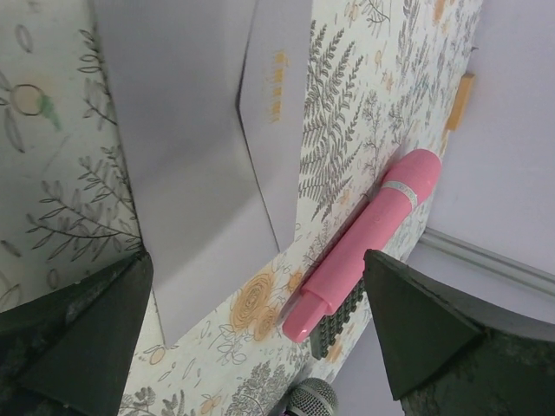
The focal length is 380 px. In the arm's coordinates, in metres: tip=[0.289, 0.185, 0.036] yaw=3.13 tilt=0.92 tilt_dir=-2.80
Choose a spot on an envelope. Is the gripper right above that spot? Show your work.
Envelope: at (206, 56)
Spot straight below the gripper: (193, 225)
Offset right in the picture ≈ 0.015 m
Offset up in the picture ≈ 0.069 m
Picture right, in the arm's axes = (cos(yaw), sin(yaw)) = (cos(3.13), sin(3.13)) = (-1.000, 0.012)
Picture up, in the arm's axes = (-sin(yaw), cos(yaw)) = (-0.012, -1.000)
Move = offset right * picture right + offset up * picture up = 0.015 * (-1.000, 0.012) + 0.069 * (-0.012, -1.000) = (-0.016, -0.069) m
Target = tip + move = (0.289, 0.185) + (-0.016, -0.069) = (0.273, 0.116) m
Length of the move = sqrt((-0.016)^2 + (-0.069)^2) = 0.071 m
Lined up (within 0.02 m)? 0.071 >= 0.02, so no
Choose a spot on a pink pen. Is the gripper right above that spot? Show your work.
Pink pen: at (411, 178)
Spot straight below the gripper: (193, 225)
Offset right in the picture ≈ 0.244 m
Offset up in the picture ≈ -0.074 m (measured parallel to the ground, though from here the point appears above the landing spot)
Picture right, in the arm's axes = (cos(yaw), sin(yaw)) = (cos(3.13), sin(3.13)) = (-1.000, 0.012)
Picture up, in the arm's axes = (-sin(yaw), cos(yaw)) = (-0.012, -1.000)
Move = offset right * picture right + offset up * picture up = 0.244 * (-1.000, 0.012) + (-0.074) * (-0.012, -1.000) = (-0.243, 0.077) m
Target = tip + move = (0.289, 0.185) + (-0.243, 0.077) = (0.046, 0.262) m
Length of the move = sqrt((-0.243)^2 + 0.077^2) = 0.255 m
Lined up (within 0.02 m)? 0.255 >= 0.02, so no
